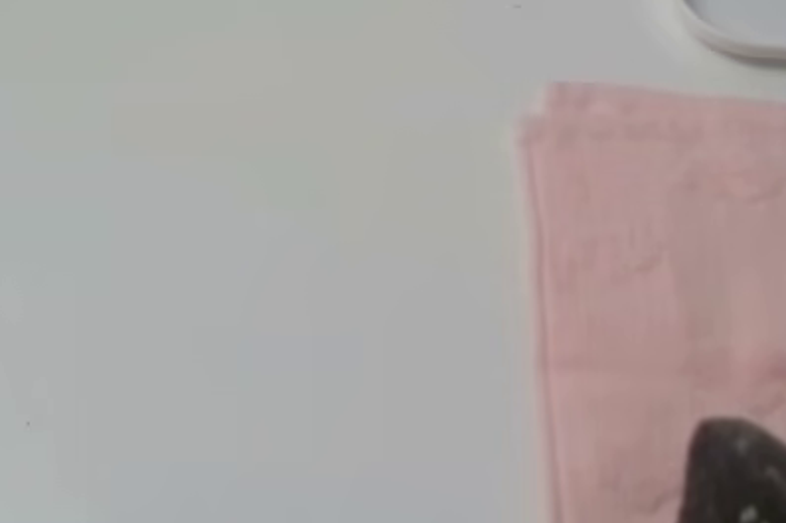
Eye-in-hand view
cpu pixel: Cpu not found.
the pink towel near [692, 298] axial distance ahead of gripper (centimetres): 25
